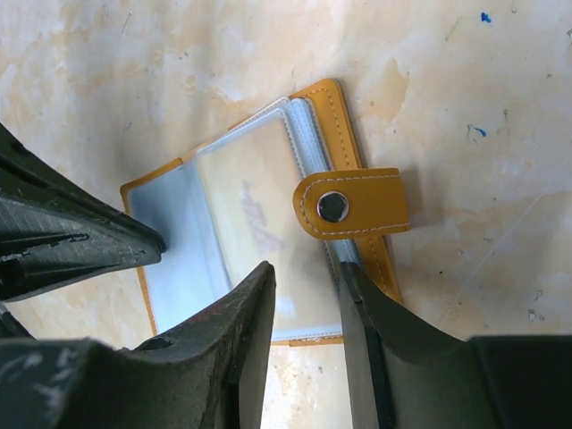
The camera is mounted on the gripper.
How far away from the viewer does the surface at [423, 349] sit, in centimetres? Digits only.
6.6
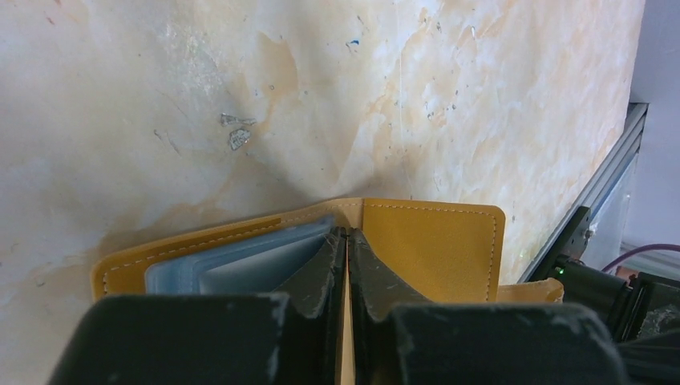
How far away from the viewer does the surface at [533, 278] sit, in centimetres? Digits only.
34.9
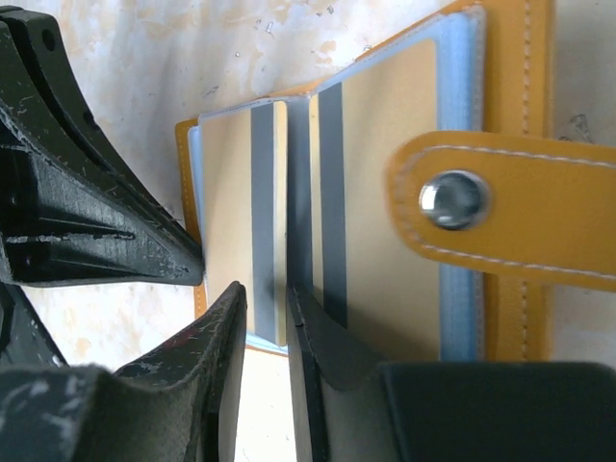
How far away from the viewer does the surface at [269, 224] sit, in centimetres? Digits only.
14.6
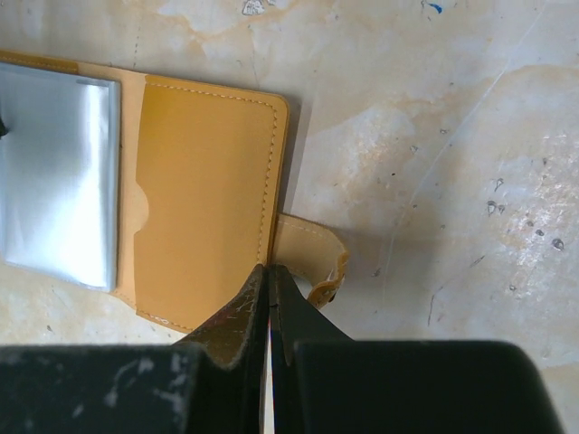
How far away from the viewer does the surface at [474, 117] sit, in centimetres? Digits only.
11.6
